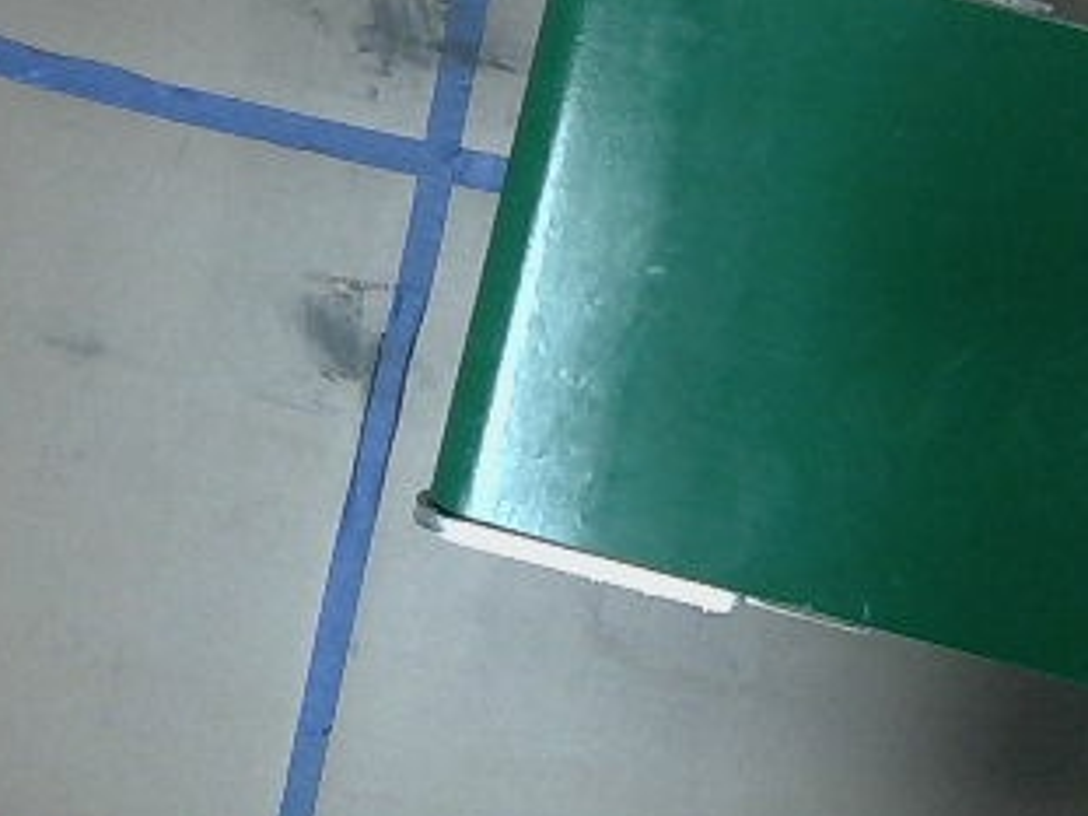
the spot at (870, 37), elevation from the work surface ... 7 centimetres
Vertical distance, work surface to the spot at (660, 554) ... 7 centimetres
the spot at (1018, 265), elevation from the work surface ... 7 centimetres
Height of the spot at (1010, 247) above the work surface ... 7 centimetres
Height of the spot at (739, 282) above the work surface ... 7 centimetres
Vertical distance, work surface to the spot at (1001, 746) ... 0 centimetres
